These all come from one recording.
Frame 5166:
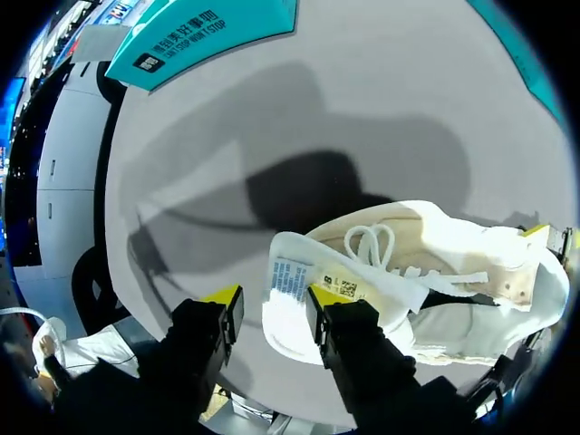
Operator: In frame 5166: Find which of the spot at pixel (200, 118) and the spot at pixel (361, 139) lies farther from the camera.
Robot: spot at pixel (200, 118)
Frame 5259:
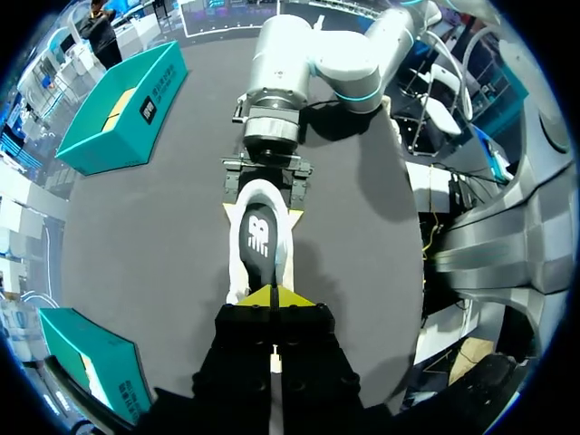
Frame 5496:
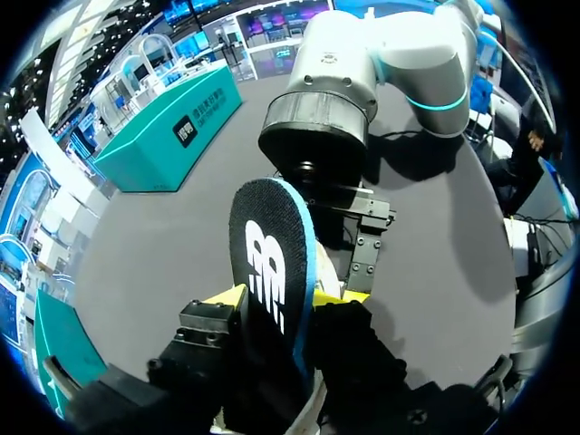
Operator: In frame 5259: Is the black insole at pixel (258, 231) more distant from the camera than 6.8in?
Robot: yes
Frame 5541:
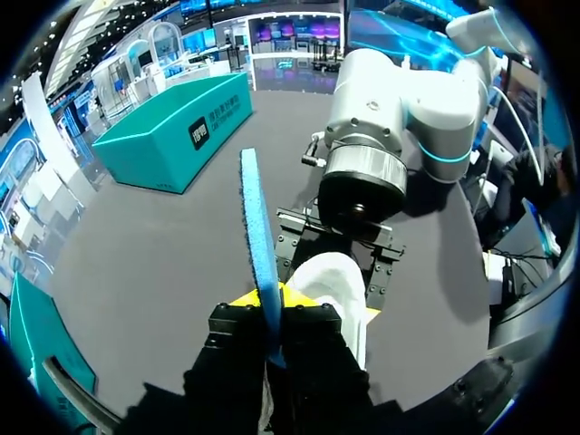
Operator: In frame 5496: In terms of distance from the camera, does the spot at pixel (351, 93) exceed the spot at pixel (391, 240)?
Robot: no
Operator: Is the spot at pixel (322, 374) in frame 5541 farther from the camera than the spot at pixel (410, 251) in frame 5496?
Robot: no
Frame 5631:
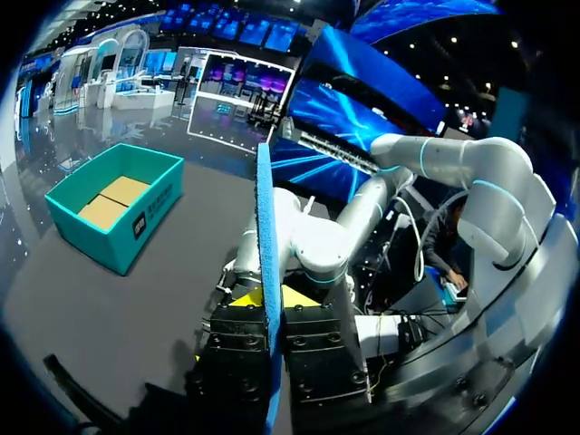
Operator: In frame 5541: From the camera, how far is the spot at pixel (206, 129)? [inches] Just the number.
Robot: 13.8
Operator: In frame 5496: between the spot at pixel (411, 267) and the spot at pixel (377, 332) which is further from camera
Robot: spot at pixel (411, 267)
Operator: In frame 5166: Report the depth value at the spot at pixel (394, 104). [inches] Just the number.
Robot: 5.6
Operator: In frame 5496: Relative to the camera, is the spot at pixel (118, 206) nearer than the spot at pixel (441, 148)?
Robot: no
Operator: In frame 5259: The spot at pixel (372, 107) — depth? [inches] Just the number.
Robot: 11.7
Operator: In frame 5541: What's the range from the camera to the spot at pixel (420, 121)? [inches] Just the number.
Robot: 6.7
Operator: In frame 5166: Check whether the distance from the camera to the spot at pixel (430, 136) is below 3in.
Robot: no
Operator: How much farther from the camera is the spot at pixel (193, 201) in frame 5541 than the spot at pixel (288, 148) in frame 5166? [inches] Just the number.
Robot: 5.3
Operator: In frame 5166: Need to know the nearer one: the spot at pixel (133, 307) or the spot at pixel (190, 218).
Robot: spot at pixel (190, 218)
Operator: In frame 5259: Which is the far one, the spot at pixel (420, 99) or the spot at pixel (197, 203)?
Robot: spot at pixel (420, 99)
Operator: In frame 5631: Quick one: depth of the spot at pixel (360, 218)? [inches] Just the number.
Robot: 16.2
